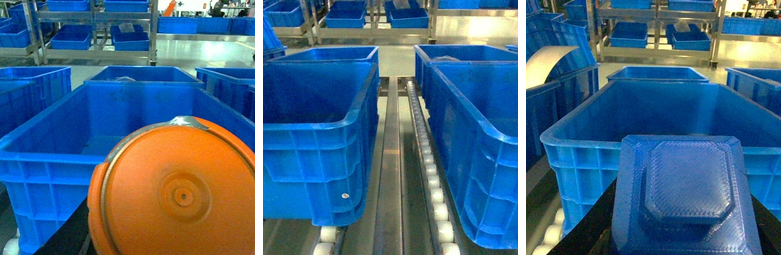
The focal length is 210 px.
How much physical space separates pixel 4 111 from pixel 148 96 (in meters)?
0.361

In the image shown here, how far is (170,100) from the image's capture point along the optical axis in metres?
0.604

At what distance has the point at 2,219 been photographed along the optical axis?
36.7 centimetres

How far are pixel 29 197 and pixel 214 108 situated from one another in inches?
14.75

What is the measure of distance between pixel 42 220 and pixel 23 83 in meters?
0.522

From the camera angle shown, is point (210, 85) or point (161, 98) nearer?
point (161, 98)

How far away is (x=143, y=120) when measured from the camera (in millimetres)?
628

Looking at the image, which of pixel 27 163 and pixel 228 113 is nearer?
pixel 27 163

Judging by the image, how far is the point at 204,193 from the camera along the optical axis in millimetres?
68

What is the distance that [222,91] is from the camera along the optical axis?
75.5cm

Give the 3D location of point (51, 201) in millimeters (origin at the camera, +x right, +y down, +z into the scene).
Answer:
(-81, 79, 227)

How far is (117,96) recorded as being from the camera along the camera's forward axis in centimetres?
60.5

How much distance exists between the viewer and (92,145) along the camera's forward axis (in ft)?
1.947

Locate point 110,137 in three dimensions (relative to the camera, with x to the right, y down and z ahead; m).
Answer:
(-0.051, 0.029, 0.636)

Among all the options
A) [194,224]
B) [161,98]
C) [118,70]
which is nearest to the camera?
[194,224]

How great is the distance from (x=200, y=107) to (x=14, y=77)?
95.0cm

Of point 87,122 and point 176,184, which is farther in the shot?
point 87,122

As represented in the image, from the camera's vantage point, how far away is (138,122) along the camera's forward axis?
2.066 feet

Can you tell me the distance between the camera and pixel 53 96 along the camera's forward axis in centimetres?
83.9

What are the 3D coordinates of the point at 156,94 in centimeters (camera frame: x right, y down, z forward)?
(8.1, -9.2, 60.1)

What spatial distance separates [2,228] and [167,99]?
0.477 m

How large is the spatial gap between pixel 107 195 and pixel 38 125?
26.4cm

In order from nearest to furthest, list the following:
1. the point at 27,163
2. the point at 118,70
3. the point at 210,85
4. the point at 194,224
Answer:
1. the point at 194,224
2. the point at 27,163
3. the point at 210,85
4. the point at 118,70
